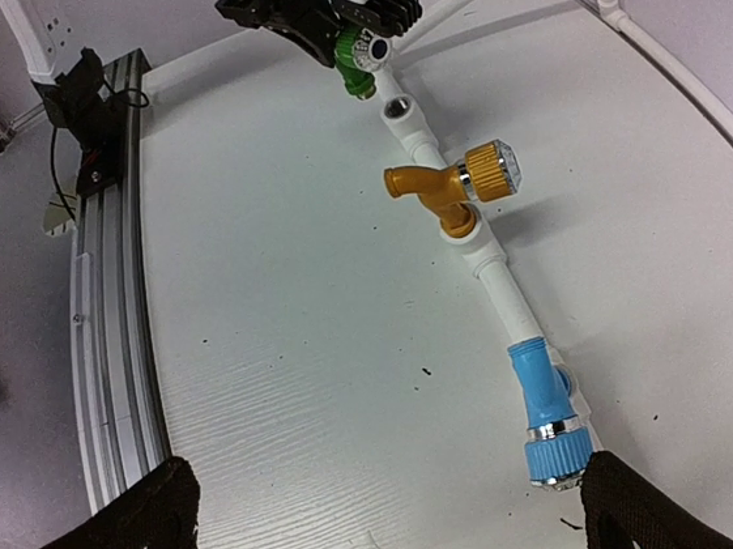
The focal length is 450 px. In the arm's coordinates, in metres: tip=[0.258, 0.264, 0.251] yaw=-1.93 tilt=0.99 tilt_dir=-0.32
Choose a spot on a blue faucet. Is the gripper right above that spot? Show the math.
Blue faucet: pixel (546, 413)
Going straight down, the gripper lands at: (418, 492)
Gap right in the image: about 0.071 m
Gap up in the image: about 0.036 m
Image right, in the arm's axes = (cos(yaw), sin(yaw)) = (cos(-1.93), sin(-1.93)) = (-0.352, -0.936)
Image up, in the arm's axes = (-sin(yaw), cos(yaw)) = (0.936, -0.352)
Move = gap right * image right + gap up * image up = 0.071 * (-0.352, -0.936) + 0.036 * (0.936, -0.352) = (0.009, -0.079) m
Target = tip + move = (0.258, 0.264) + (0.009, -0.079) = (0.267, 0.185) m
Distance to move = sqrt(0.009^2 + (-0.079)^2) = 0.080 m
Lined up (within 0.02 m)? 0.080 >= 0.02, so no
